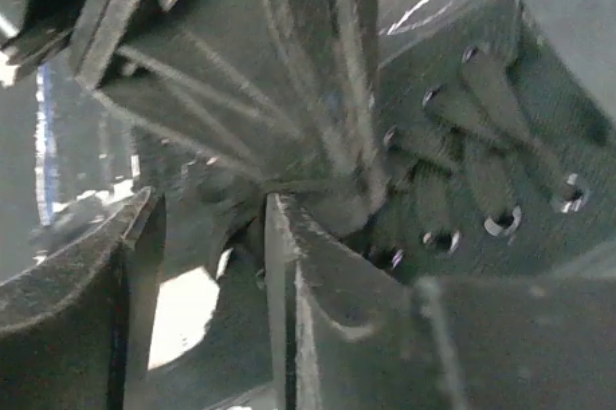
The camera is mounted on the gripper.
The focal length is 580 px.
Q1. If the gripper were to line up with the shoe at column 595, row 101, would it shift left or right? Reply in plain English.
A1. Right, judging by the image.

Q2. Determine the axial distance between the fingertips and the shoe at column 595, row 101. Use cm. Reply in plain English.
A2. 1.6 centimetres ahead.

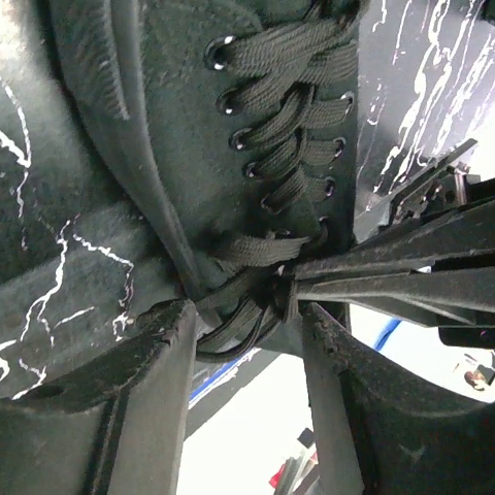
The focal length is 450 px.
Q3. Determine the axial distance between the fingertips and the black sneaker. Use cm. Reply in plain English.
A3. 2.5 centimetres ahead.

